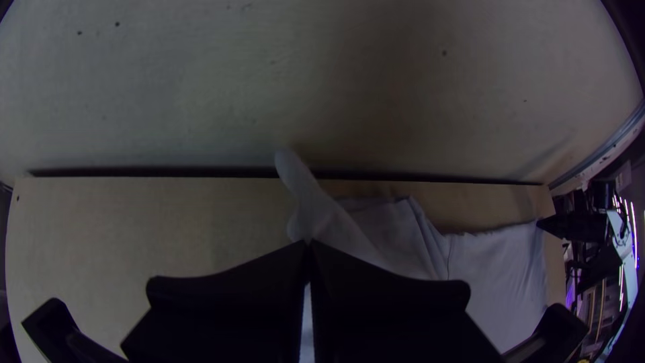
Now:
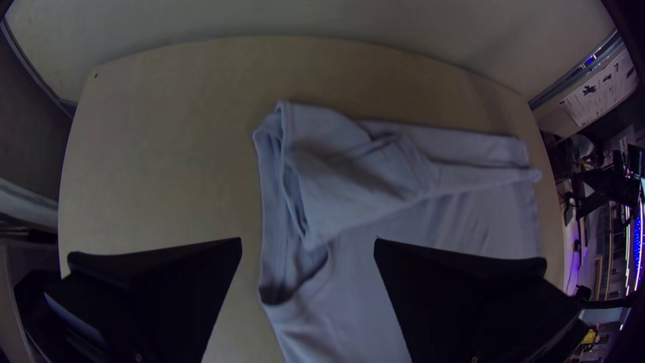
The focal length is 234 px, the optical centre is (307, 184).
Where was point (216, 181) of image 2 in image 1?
out of view
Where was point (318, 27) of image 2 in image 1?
[335, 155]
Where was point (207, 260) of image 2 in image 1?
on the gripper
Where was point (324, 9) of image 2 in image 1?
[353, 129]
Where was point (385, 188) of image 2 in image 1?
out of view
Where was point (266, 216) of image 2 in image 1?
out of view
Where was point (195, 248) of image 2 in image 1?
on the gripper
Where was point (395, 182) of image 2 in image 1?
out of view
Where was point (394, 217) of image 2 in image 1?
out of view
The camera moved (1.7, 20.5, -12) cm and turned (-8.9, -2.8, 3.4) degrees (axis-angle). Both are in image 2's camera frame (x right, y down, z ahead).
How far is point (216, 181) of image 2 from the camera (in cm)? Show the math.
In image 1: out of view, so can't triangulate
Depth ≈ 24.1 cm
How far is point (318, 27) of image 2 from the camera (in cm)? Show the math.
In image 1: (335, 155)
Lens distortion: too large to triangulate
Depth ≈ 33.0 cm
